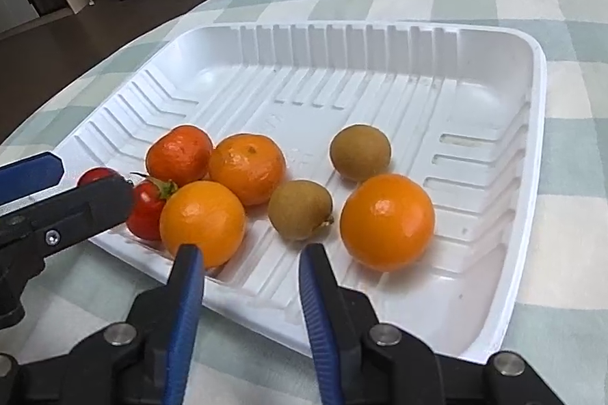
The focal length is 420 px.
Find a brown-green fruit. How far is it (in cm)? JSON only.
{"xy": [359, 149], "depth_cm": 18.6}
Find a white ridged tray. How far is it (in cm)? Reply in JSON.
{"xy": [454, 97], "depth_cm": 21.9}
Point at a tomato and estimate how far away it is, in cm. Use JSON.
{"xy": [150, 195], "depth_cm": 20.0}
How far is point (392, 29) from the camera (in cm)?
24.2
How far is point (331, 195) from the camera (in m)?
0.183
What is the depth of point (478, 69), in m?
0.215
